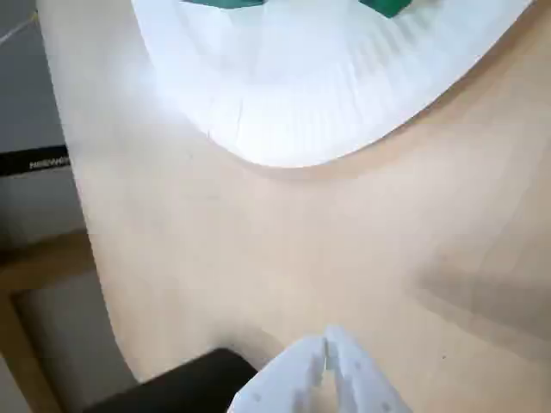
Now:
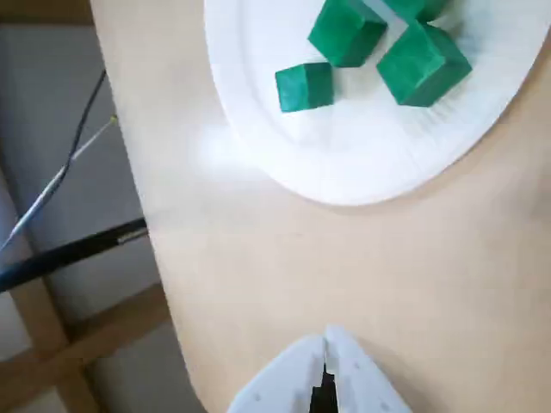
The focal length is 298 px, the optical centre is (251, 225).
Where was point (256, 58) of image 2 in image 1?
out of view
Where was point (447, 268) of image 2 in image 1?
[407, 287]
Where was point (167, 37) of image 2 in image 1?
out of view
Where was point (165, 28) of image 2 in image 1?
out of view
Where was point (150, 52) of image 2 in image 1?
out of view
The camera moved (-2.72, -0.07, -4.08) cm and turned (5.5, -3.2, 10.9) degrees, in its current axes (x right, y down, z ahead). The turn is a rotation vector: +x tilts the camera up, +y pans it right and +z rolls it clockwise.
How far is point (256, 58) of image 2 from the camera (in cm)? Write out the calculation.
Match in image 1: out of view, so can't triangulate
Depth by eye ≈ 15.3 cm
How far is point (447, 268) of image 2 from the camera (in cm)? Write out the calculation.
Match in image 1: (407, 287)
Lens distortion: small
Without the rotation = (407, 287) rotated by (-5.5, 3.2, -10.9) degrees = (445, 286)
Parallax in y = 286 − 268 = 18 px
Pixels from centre = 286 − 225 = 61 px
Depth = (focal length × move down − pixels from centre × move ahead) / parallax = (298 × (-0.07) − 61 × (-4.08)) / 18 = (-20.86 − (-248.88)) / 18 = 228.02 / 18 = 12.7 cm
